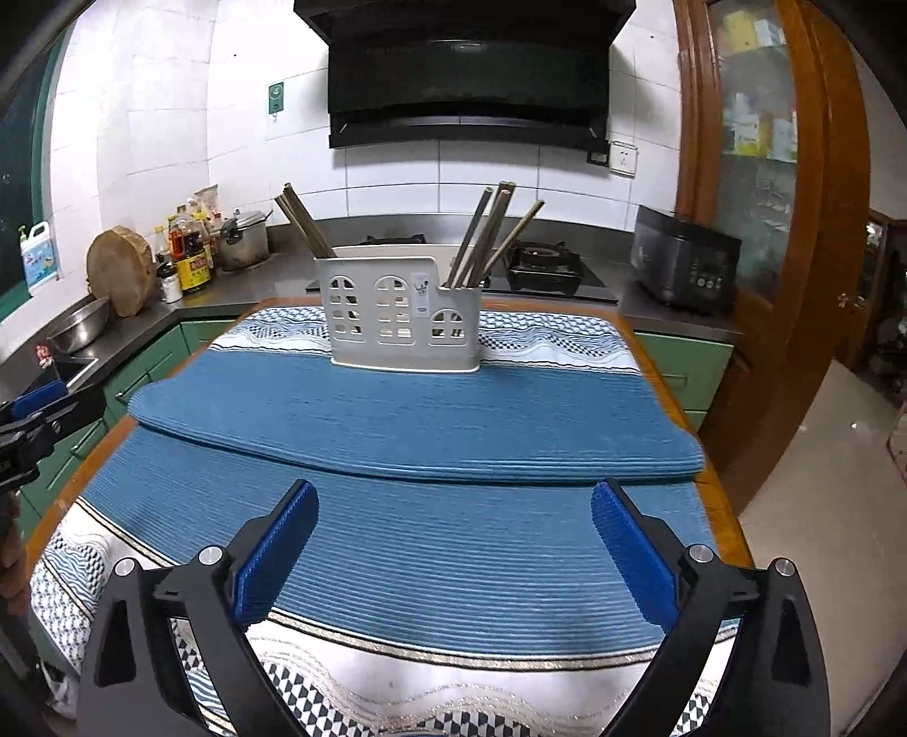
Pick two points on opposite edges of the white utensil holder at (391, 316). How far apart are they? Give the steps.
Physical size ≈ 15.5 cm
Opposite edges: (398, 245), (398, 371)
Apparent size = 371 − 245 = 126 px
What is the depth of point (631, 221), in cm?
101.0
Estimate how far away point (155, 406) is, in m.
0.329
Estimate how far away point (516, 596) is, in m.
0.204
